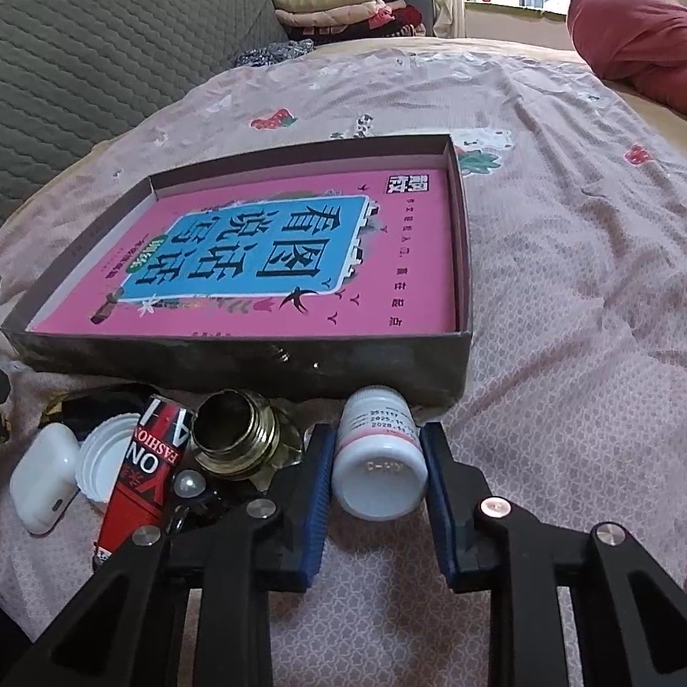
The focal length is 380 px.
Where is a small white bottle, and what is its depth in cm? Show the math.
Pixel: (378, 475)
Endpoints: (336, 448), (423, 459)
Size in the image = sqrt((423 - 336)^2 + (459 - 448)^2) = 88 px
Real size: about 2.4 cm
Depth = focal length * real size / size in the image = 380 * 2.4 / 88 = 10.4 cm
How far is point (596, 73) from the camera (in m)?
0.71
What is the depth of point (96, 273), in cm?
24.9
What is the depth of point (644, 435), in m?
0.12
